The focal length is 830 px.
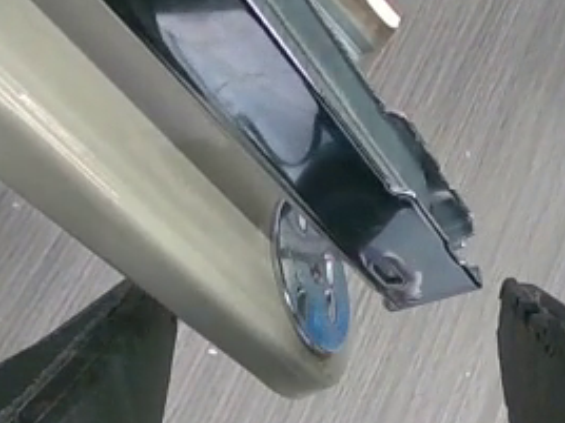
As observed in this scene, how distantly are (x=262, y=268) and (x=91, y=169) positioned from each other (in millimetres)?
32

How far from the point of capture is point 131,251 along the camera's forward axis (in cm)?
10.3

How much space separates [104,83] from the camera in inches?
3.71

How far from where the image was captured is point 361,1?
30.2 centimetres

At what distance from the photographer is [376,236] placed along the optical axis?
112 millimetres

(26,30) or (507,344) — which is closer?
(26,30)

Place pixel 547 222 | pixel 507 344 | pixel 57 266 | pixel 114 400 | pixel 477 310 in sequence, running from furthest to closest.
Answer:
pixel 547 222 → pixel 477 310 → pixel 57 266 → pixel 507 344 → pixel 114 400

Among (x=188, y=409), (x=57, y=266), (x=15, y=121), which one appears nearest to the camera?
(x=15, y=121)

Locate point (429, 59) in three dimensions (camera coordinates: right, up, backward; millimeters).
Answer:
(60, 62, -336)

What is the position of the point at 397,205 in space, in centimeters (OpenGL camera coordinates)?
(1.5, 0.1, -10.6)

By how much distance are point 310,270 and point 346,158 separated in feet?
0.090

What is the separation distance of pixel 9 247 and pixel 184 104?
0.153 m

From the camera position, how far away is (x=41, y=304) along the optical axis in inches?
9.42

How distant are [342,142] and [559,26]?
0.329m

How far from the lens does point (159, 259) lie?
105mm

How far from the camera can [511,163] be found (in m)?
0.365

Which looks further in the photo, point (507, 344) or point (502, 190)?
point (502, 190)

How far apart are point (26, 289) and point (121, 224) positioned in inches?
5.84

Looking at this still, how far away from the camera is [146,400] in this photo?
132 mm

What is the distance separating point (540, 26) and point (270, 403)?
0.727 ft

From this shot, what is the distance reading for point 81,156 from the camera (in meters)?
0.093

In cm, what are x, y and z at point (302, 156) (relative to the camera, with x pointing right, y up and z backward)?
(0.3, 0.7, -10.1)

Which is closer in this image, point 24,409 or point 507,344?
point 24,409
